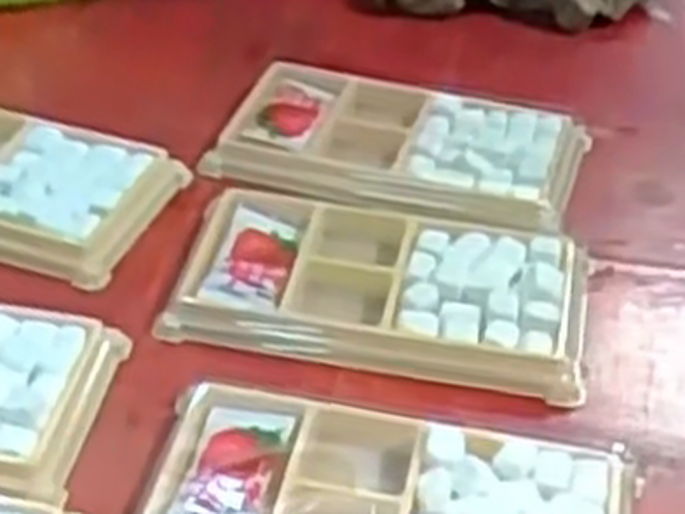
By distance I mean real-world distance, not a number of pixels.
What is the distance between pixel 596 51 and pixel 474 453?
0.301 metres

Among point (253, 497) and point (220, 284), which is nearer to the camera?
point (253, 497)

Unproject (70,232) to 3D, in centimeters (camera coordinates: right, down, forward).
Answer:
(-9.4, -0.9, 47.7)

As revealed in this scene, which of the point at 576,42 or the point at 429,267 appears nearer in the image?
the point at 429,267

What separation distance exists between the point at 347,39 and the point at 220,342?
0.789 feet

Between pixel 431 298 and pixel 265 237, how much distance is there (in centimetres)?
6.7

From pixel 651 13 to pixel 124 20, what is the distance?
0.796 ft

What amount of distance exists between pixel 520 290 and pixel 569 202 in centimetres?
6.8

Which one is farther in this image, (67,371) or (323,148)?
(323,148)

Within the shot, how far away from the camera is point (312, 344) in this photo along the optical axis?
0.444 meters

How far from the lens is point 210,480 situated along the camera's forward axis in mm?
388

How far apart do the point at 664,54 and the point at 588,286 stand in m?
0.204

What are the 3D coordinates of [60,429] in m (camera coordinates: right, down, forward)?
(-0.083, 0.051, 0.401)

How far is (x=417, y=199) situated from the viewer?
503 millimetres

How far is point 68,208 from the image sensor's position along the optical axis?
488 millimetres

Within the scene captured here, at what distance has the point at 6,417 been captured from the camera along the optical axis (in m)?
0.393

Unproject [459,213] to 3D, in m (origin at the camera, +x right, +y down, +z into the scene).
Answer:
(0.042, -0.015, 0.499)

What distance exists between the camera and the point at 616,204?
0.526m

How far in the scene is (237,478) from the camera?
0.388m

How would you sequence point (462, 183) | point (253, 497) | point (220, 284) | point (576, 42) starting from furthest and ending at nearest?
point (576, 42) → point (462, 183) → point (220, 284) → point (253, 497)

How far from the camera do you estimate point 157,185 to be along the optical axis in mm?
505

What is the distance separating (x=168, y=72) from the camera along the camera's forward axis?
24.01 inches

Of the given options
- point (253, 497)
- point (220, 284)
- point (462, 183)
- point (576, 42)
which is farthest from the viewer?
point (576, 42)
